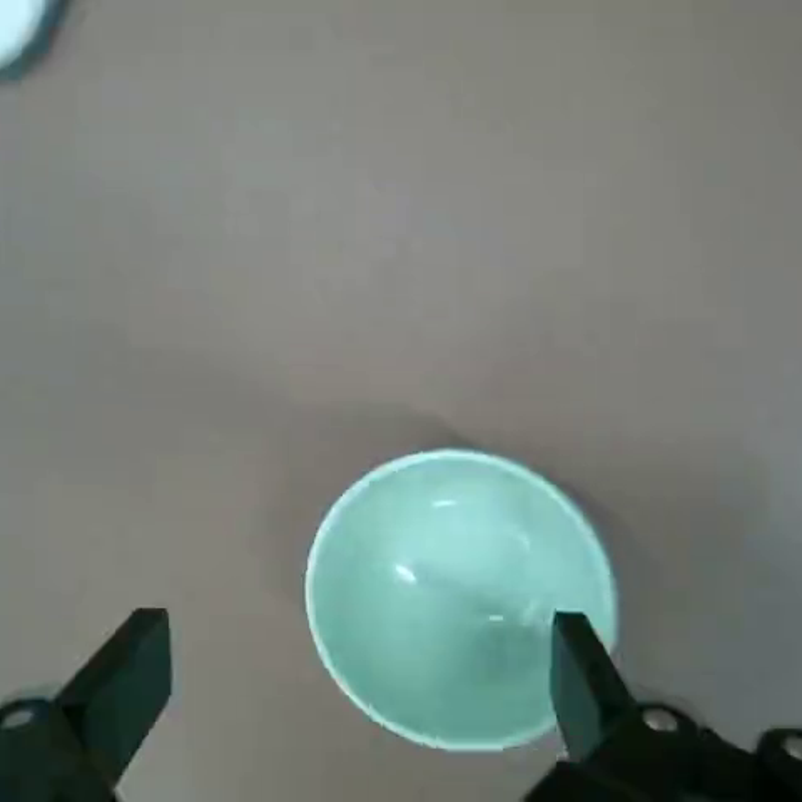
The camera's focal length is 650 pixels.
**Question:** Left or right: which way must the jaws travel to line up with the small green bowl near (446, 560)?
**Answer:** right

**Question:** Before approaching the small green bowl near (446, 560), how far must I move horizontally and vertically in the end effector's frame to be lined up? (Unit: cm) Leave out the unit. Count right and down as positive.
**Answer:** 2.9, 4.0

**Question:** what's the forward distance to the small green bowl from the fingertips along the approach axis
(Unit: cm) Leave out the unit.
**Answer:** 14.8

